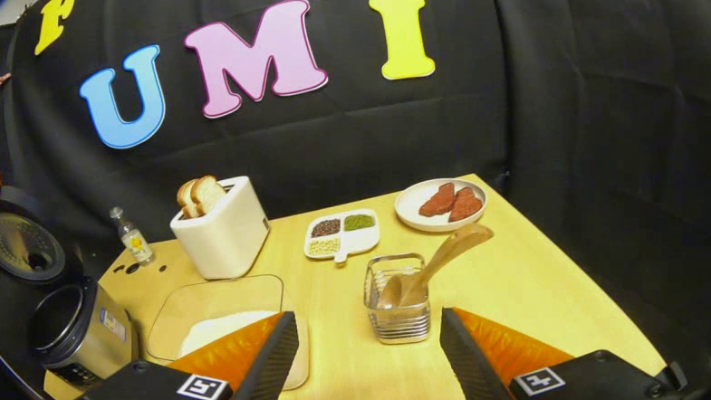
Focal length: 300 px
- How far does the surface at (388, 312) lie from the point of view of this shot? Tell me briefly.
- It's about 12.3 inches away.
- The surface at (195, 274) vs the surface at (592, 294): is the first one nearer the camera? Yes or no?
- no
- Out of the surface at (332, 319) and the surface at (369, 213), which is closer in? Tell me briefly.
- The surface at (332, 319), it seems.
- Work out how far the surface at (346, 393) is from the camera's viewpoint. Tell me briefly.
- Looks like 10.9 inches.
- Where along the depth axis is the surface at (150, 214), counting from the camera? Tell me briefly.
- It's 29.9 inches away.
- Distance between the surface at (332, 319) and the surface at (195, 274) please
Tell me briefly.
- approx 14.9 inches
